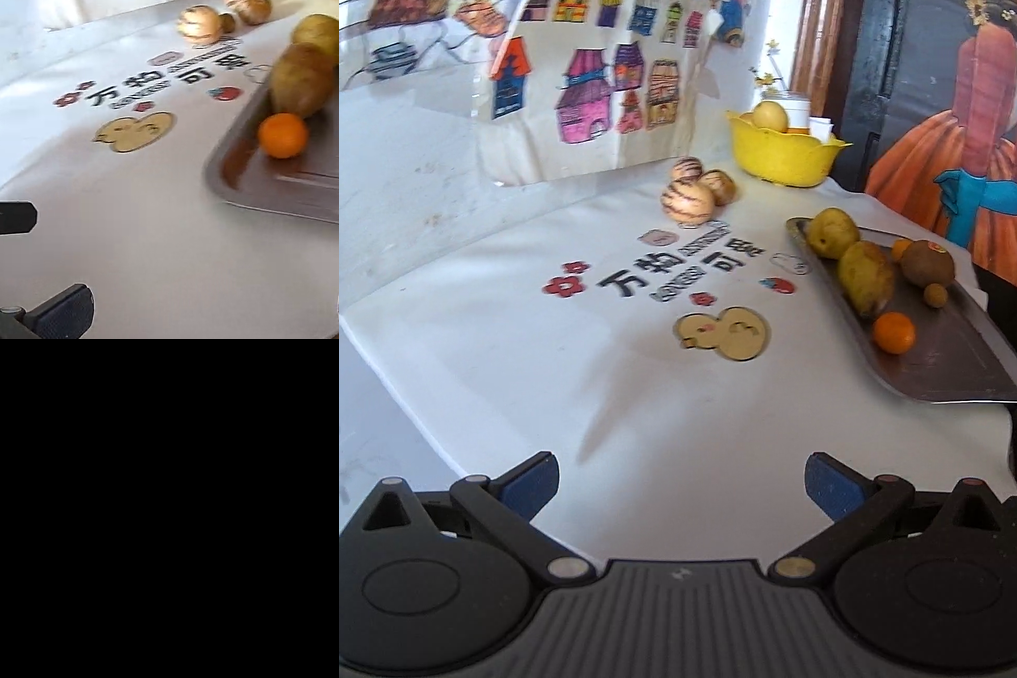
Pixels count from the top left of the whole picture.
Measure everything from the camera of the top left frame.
1. Check whether the width of the orange at 283,135 is under 2 inches. (yes/no)
Yes
2. Is it the rounder yellow-green fruit at 324,36 or the long brownish-yellow fruit at 302,79 that's closer to the camera?
long brownish-yellow fruit
3. What's the camera's distance to the orange at 283,135 (inches)? Digits only.
10.0
